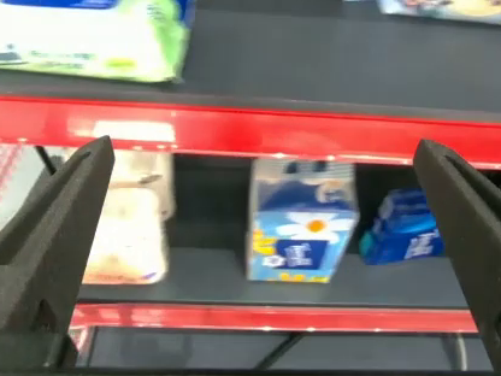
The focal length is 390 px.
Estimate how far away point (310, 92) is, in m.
0.33
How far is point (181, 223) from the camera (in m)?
0.71
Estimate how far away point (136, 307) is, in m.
0.62
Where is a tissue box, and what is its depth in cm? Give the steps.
Location: (304, 216)
Opposite edges: (249, 219), (354, 223)
Apparent size = √((354 - 249)² + (223 - 219)²) = 105 px
Physical size ≈ 14.0 cm
Depth = focal length · physical size / apparent size = 390 · 14.0 / 105 = 52.0 cm
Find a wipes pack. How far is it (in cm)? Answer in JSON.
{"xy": [74, 21], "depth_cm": 29.3}
